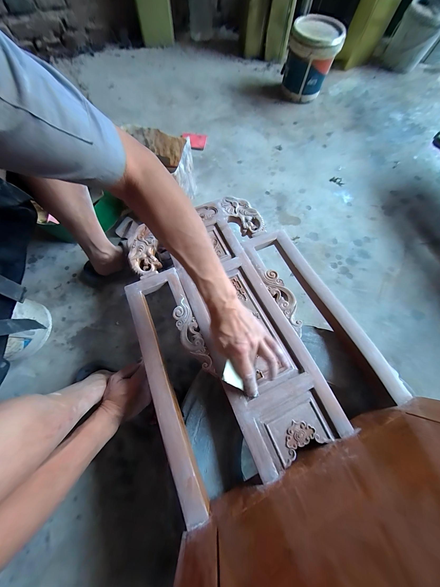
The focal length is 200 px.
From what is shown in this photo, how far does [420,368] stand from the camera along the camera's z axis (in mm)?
553

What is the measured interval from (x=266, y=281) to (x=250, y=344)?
0.619 ft

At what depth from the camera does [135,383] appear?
0.432 m

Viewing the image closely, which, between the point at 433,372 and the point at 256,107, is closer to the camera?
the point at 433,372

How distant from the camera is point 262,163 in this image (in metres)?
0.773

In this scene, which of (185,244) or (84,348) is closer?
(185,244)

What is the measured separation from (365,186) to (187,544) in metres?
1.090

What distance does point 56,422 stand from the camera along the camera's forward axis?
11.21 inches

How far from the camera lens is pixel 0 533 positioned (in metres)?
0.223

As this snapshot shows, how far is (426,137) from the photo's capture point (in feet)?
2.764

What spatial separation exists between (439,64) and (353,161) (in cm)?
90.2

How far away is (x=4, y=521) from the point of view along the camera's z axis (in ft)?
0.754

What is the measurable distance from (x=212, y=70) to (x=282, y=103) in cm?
38.7

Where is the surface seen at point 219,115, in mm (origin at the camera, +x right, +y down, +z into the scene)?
(-4, -764, 853)

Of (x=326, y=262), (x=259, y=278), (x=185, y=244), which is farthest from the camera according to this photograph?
(x=326, y=262)

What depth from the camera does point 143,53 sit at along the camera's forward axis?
1010 mm

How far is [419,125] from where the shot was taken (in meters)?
0.881

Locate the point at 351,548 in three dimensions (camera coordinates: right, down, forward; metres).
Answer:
(0.185, 0.360, 0.280)

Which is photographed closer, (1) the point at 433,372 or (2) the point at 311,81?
(1) the point at 433,372

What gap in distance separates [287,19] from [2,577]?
1.953 m

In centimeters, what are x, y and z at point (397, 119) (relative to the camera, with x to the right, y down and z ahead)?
(78.3, -76.8, 87.6)

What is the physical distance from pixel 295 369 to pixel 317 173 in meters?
0.776

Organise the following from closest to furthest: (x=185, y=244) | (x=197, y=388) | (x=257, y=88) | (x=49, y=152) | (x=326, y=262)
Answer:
1. (x=49, y=152)
2. (x=185, y=244)
3. (x=197, y=388)
4. (x=326, y=262)
5. (x=257, y=88)
